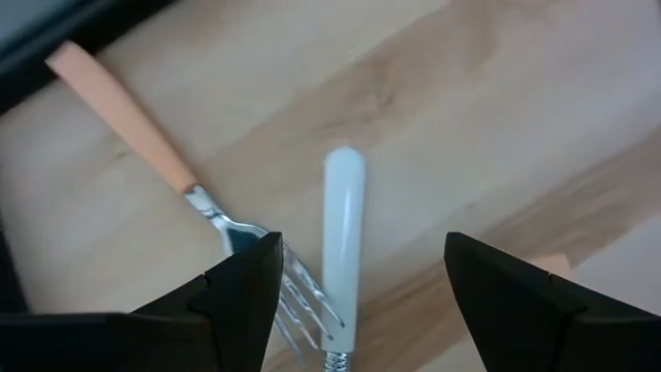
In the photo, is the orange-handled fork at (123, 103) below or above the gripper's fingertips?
above
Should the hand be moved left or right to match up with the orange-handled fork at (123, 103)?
left
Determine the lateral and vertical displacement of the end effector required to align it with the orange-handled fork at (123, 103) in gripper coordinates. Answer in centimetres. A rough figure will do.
left 12 and up 4
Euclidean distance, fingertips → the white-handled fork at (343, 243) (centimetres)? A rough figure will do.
4
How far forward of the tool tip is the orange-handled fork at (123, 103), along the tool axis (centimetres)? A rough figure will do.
8
